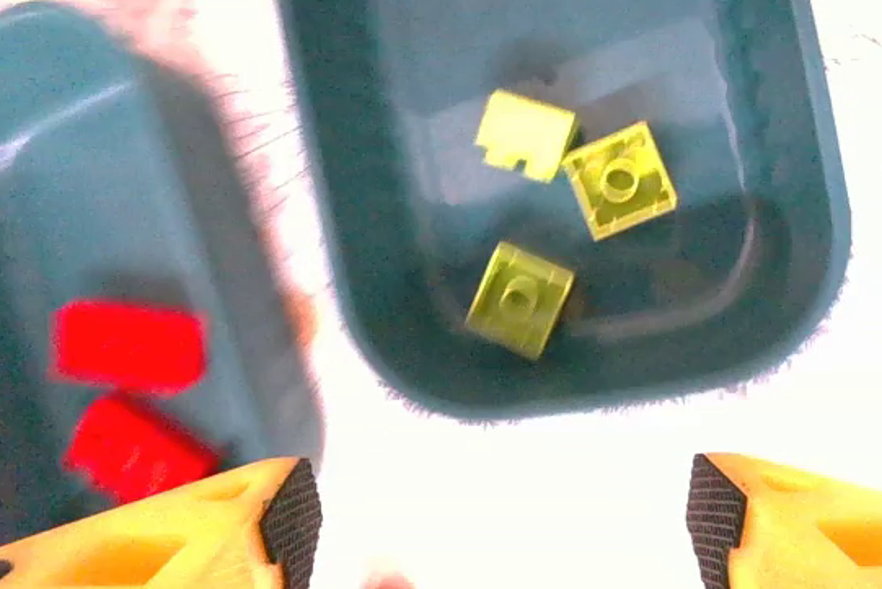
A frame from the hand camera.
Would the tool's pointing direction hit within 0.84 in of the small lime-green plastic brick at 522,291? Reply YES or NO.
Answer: NO
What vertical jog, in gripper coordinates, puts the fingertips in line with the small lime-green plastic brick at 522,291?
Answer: Down: 0.049 m.
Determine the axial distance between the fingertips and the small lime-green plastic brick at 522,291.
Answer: Approximately 0.144 m.
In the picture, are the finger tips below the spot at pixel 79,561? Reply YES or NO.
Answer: NO.
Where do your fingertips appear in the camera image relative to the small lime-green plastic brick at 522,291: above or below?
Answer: Below.
